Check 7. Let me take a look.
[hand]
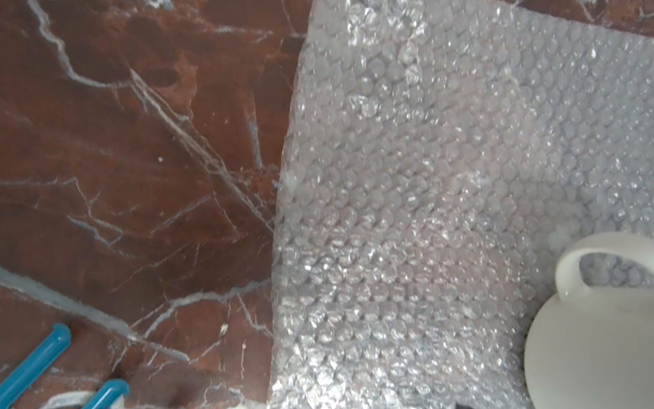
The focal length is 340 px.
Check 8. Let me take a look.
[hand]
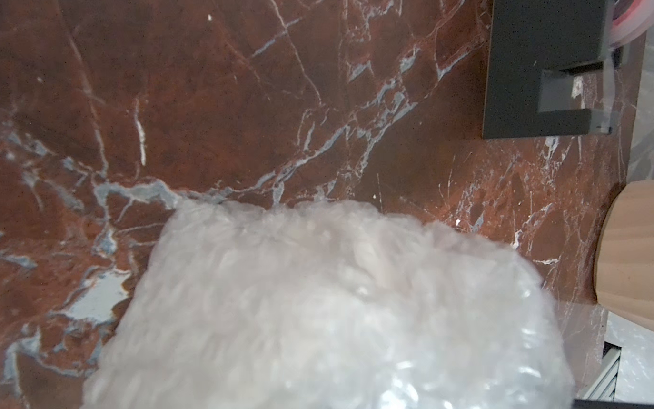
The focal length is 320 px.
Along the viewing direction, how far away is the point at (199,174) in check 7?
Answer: 16.4 cm
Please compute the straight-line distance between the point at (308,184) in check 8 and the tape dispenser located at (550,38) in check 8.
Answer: 16.3 cm
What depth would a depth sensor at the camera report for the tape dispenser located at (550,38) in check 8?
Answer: 19.9 cm
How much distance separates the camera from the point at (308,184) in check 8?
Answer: 15.0 cm
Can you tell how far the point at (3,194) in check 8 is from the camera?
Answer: 8.5 cm
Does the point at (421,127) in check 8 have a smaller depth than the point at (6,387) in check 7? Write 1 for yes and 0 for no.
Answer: 0
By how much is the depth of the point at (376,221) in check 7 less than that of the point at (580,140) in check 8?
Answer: 14.5 cm
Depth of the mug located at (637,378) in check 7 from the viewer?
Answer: 15.7 cm
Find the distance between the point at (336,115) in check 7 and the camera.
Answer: 19.2 cm
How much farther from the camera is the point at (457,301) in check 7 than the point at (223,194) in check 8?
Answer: 7.8 cm
